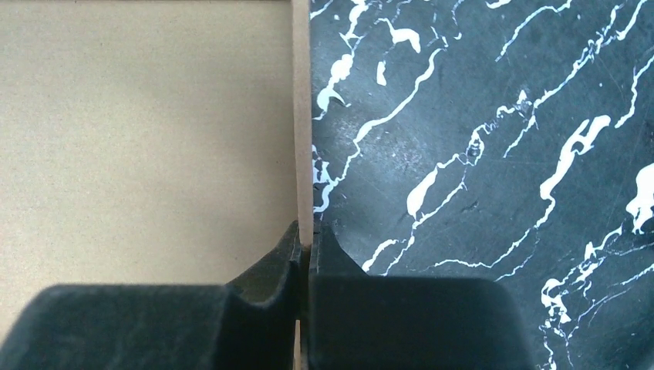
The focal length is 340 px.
Input: need distance the spot at x=468, y=225 to the board @ x=146, y=131
Use millimeters.
Output: Straight line: 171 millimeters.
Input: depth from camera for the board @ x=146, y=131
Use millimeters.
Output: I'd estimate 159 millimeters.
Input: Where along the depth axis is the spot at x=3, y=148, counting from the camera? Use millimeters.
Output: Roughly 157 millimeters from the viewpoint.
Input: Tell me how far into the scene the spot at x=132, y=274 sits, measured from the camera. Use millimeters.
Output: Its depth is about 173 millimeters.
Input: The spot at x=468, y=225 — depth? Use millimeters.
Output: Its depth is about 181 millimeters.
Input: How far do you reckon the spot at x=56, y=74 is from the spot at x=132, y=274? Use millimeters.
Output: The distance is about 102 millimeters.
Input: Looking at this photo, what's the depth of the spot at x=378, y=166? Use millimeters.
Output: 172 millimeters or so.
